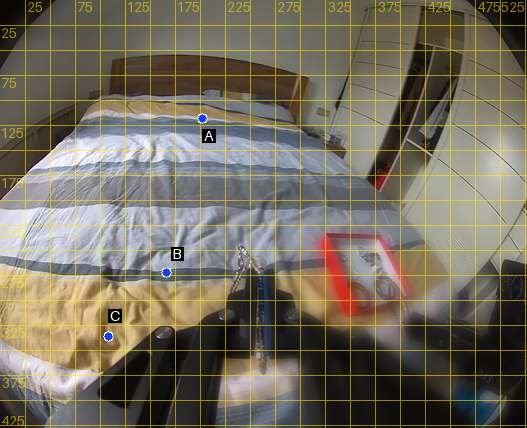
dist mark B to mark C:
6.4 inches
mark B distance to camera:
13.1 inches
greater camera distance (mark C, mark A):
mark A
